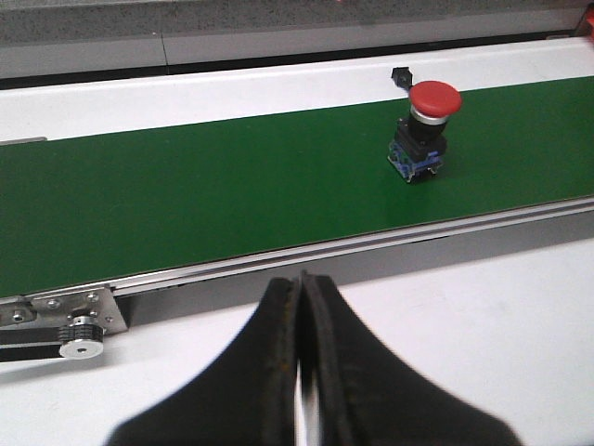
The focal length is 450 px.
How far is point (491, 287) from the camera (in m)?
0.396
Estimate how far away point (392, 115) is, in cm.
43.0
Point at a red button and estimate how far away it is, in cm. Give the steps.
Position in the image: (433, 98)
Edges: (410, 99), (460, 99)
Span in pixels = 460 - 410 = 50 px
True span ~ 3.4 cm
Distance = focal length * true span / span in pixels = 450 * 3.4 / 50 = 30.6 cm
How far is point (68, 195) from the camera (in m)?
0.354
